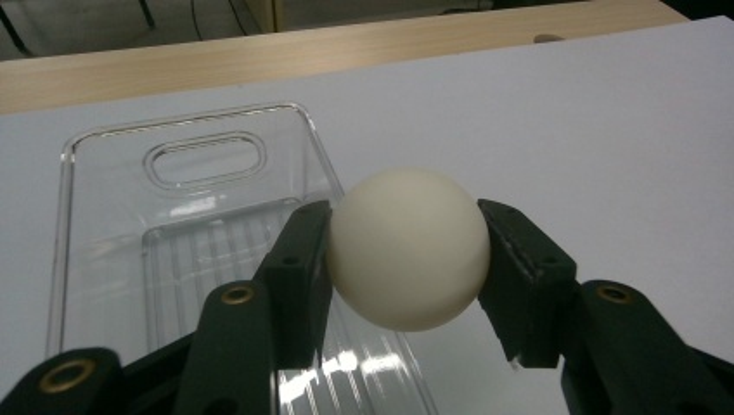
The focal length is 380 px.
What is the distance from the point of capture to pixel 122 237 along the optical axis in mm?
204

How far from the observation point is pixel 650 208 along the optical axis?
26.8 centimetres

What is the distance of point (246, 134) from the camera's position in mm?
183

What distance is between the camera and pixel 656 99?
0.351 meters

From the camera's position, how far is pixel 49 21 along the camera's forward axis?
141.3 centimetres

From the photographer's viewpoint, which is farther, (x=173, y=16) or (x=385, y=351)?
(x=173, y=16)

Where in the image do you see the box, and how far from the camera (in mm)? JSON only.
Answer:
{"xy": [104, 225], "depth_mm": 200}

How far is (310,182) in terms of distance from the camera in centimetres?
24.4

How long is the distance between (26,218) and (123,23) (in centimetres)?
164.0

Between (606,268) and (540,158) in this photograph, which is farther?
(540,158)

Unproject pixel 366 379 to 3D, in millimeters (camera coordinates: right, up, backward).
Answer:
(-1, -82, -180)

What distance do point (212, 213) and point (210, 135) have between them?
0.200 ft

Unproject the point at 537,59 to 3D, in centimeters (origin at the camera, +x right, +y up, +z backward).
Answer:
(16.6, 14.5, -36.4)

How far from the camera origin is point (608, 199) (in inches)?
10.57

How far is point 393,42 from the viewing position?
38.9cm

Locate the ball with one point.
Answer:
[407, 260]

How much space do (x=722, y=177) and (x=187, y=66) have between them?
17.83 inches

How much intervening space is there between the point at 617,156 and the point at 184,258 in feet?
1.049

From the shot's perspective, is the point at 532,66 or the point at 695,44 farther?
the point at 695,44
